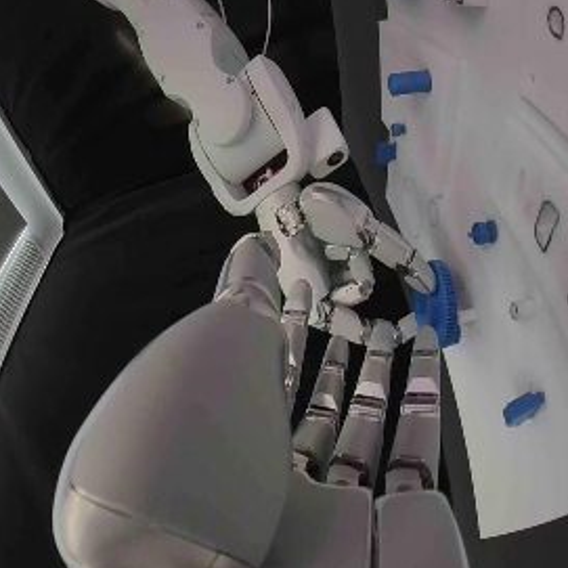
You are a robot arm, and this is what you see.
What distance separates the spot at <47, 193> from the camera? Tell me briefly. 111.5cm, roughly.
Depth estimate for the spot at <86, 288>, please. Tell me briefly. Somewhere near 93.5cm.
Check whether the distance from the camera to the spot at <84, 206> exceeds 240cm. no
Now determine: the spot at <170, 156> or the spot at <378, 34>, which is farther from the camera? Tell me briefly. The spot at <170, 156> is the more distant one.
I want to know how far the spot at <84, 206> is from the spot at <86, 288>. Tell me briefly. They're about 54.7cm apart.
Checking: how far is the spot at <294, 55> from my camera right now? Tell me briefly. It's about 84.7cm away.
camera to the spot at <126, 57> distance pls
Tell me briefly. That's 80.3cm.
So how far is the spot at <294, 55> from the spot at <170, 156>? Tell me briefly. 61.6cm
